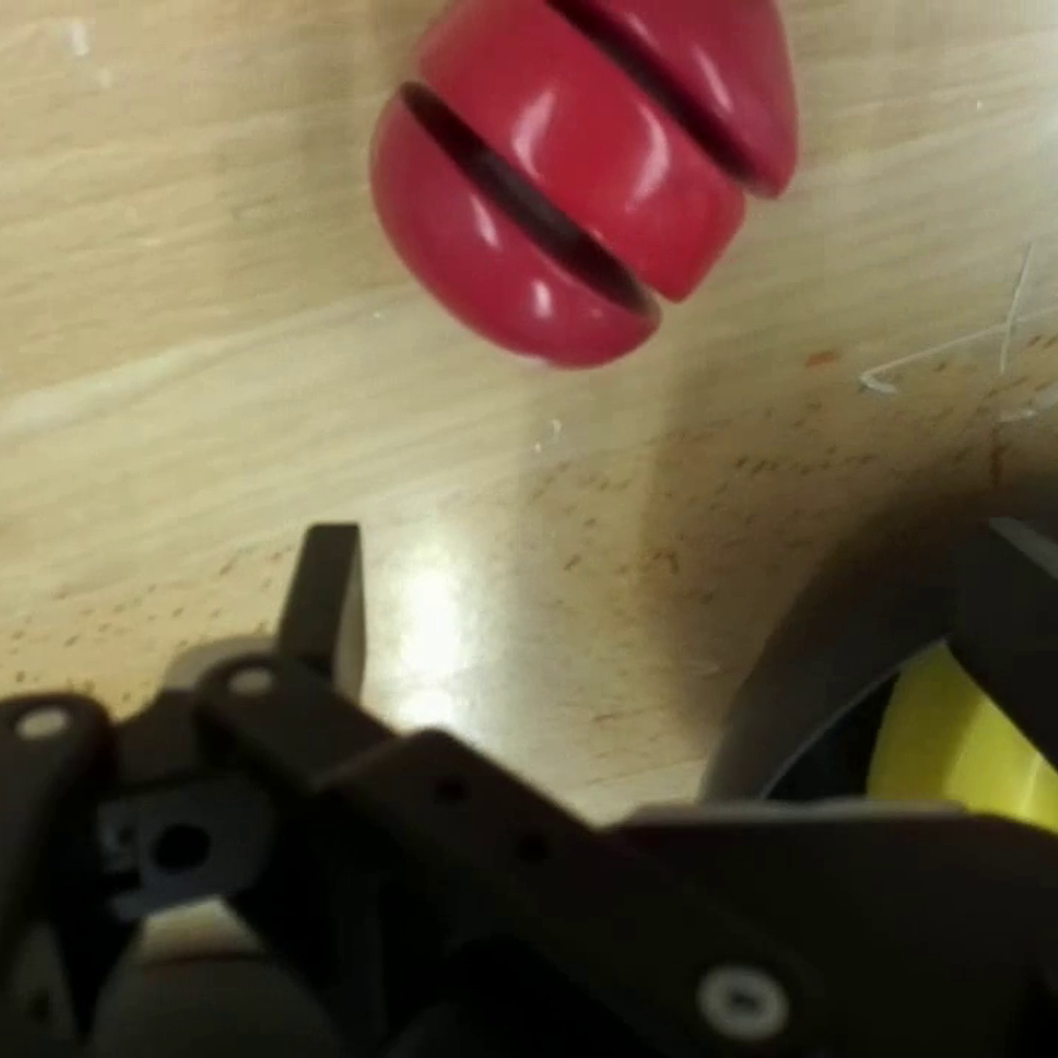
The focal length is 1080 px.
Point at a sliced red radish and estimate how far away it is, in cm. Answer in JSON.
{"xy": [584, 163], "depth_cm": 13.5}
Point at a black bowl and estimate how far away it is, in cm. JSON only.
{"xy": [819, 645], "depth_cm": 19.6}
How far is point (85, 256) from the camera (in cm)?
18.5
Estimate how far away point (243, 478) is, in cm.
20.6
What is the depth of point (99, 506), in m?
0.208
